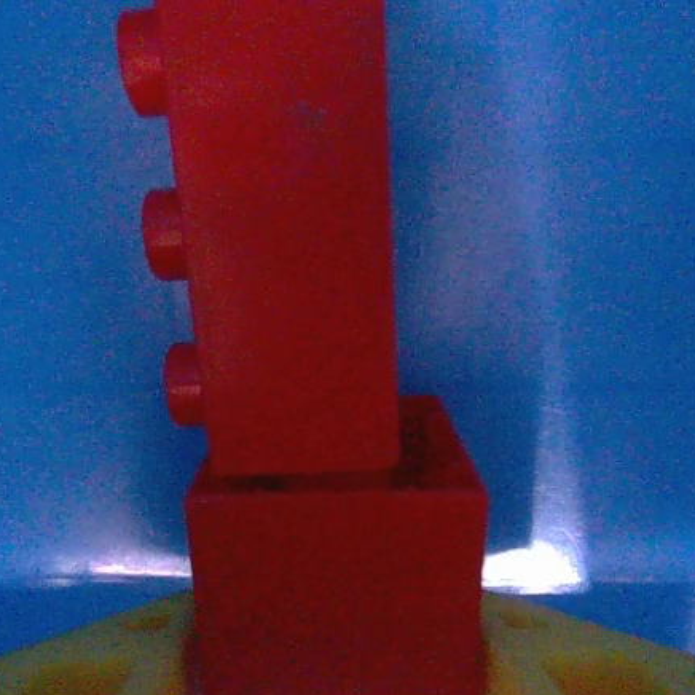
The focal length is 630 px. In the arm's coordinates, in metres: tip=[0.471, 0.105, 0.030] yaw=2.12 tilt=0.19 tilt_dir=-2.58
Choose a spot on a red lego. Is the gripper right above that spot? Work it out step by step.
Red lego: pixel (274, 223)
Spot straight below the gripper: (333, 620)
Gap right in the picture ≈ -0.006 m
Gap up in the picture ≈ 0.058 m
Picture right, in the arm's axes = (cos(yaw), sin(yaw)) = (cos(2.12), sin(2.12)) = (-0.522, 0.853)
Picture up, in the arm's axes = (-sin(yaw), cos(yaw)) = (-0.853, -0.522)
Move = gap right * picture right + gap up * picture up = -0.006 * (-0.522, 0.853) + 0.058 * (-0.853, -0.522) = (-0.046, -0.035) m
Target = tip + move = (0.471, 0.105) + (-0.046, -0.035) = (0.425, 0.070) m
Distance to move = sqrt((-0.046)^2 + (-0.035)^2) = 0.058 m
Lined up (within 0.02 m)? 0.058 >= 0.02, so no
